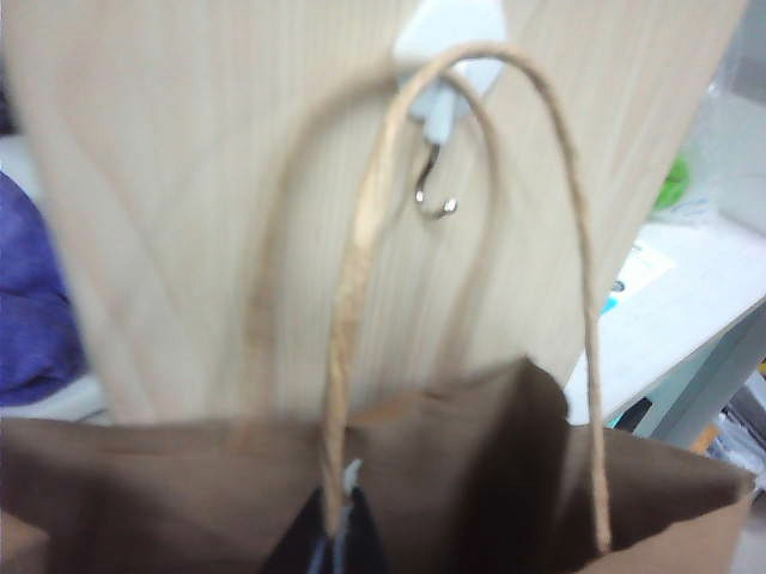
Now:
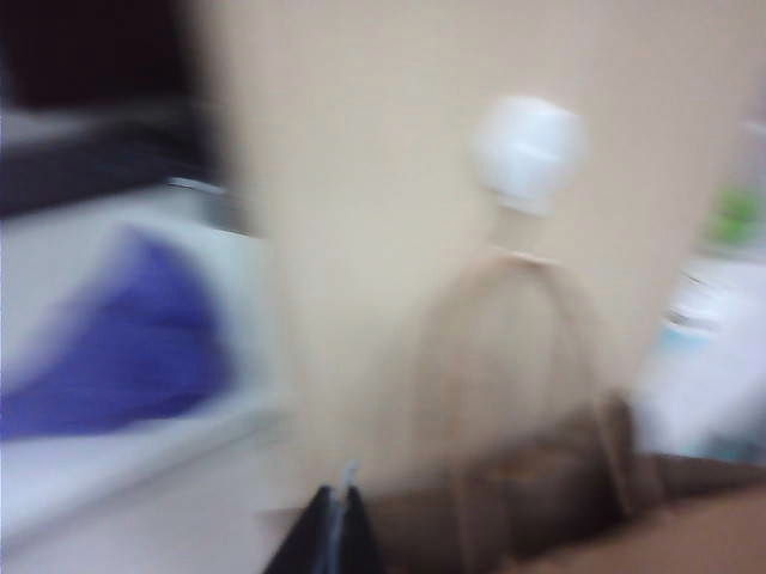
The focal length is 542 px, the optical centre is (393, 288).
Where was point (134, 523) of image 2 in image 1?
out of view
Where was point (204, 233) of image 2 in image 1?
hidden
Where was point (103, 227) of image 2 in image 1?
out of view
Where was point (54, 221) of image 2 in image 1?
out of view
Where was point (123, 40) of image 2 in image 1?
out of view
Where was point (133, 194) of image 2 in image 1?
out of view
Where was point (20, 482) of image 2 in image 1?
out of view
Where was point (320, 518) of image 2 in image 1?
on the gripper
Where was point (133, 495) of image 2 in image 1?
out of view
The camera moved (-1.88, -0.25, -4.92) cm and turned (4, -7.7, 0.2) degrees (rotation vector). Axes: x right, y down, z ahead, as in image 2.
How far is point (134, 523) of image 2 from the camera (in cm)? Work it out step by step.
Match in image 1: out of view, so can't triangulate
Depth by eye ≈ 33.3 cm
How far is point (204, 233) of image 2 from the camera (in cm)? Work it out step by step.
Match in image 1: hidden, so can't triangulate
Depth by eye ≈ 50.6 cm
